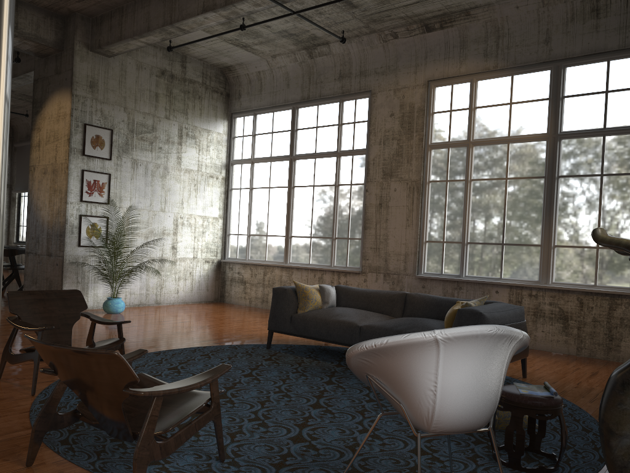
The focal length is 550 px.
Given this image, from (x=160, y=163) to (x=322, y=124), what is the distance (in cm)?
340

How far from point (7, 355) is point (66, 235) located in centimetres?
520

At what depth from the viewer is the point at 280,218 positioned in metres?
11.6

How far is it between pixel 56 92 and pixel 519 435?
9.79 m

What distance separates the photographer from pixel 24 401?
14.3ft

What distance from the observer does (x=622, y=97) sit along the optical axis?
765 centimetres

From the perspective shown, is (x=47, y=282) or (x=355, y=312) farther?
(x=47, y=282)

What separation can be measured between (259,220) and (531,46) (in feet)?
20.5

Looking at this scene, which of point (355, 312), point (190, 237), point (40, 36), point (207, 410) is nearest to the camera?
point (207, 410)

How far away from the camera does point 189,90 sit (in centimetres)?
1162

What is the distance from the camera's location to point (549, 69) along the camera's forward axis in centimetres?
827

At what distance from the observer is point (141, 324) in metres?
8.59

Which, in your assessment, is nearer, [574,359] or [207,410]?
[207,410]

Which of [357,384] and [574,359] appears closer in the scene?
[357,384]

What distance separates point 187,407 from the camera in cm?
329

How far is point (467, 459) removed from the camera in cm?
360

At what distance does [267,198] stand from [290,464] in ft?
29.1

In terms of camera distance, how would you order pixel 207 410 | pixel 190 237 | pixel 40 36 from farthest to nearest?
pixel 190 237
pixel 40 36
pixel 207 410

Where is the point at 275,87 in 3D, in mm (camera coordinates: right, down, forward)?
(-848, -3565, 11656)

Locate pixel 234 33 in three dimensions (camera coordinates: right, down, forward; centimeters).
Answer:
(-151, -411, 1018)

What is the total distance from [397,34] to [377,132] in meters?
1.72

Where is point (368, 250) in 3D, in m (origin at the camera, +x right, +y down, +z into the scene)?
(1.00, -0.07, 10.10)

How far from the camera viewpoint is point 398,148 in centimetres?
976
